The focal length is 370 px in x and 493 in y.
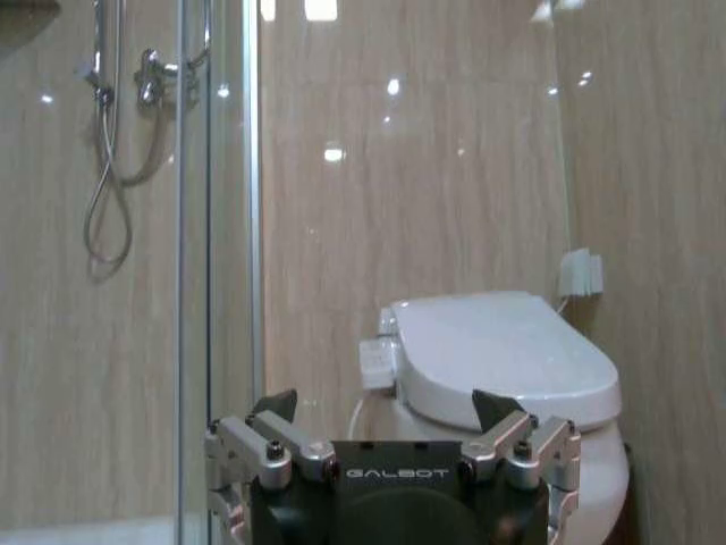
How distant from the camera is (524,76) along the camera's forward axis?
1.063 metres

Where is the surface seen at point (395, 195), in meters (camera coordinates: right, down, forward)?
(0.074, -0.172, 1.024)

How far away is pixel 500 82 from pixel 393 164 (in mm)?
361

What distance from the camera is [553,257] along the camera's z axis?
3.366 ft

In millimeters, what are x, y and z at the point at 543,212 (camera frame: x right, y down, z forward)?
(491, -139, 1036)

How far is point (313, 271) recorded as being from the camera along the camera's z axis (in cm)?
98.2

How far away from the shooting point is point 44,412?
947 millimetres

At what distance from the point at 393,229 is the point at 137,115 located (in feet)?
2.414

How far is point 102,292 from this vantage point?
970mm

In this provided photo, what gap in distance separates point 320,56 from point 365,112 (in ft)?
0.570

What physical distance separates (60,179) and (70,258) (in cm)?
16.4

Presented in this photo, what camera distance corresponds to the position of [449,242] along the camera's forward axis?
1031 mm

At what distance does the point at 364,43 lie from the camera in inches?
41.01

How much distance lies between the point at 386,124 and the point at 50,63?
92.8 cm

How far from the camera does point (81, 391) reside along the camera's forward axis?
0.953 metres

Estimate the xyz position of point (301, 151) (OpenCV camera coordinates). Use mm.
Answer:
(-185, -262, 1013)

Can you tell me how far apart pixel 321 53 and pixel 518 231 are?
26.23 inches

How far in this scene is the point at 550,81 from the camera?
1062 mm
